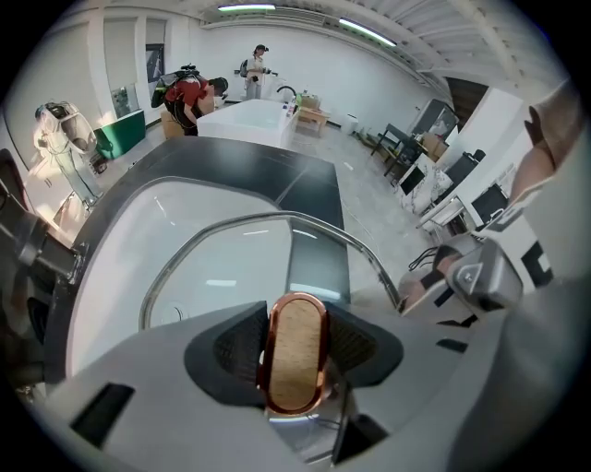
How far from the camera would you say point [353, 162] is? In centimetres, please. Roughly 216.4 cm.
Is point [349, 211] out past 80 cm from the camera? yes
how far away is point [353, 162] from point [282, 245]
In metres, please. ~2.579 m
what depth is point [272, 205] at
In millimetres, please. Its depth is about 217 mm.
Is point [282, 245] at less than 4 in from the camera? no
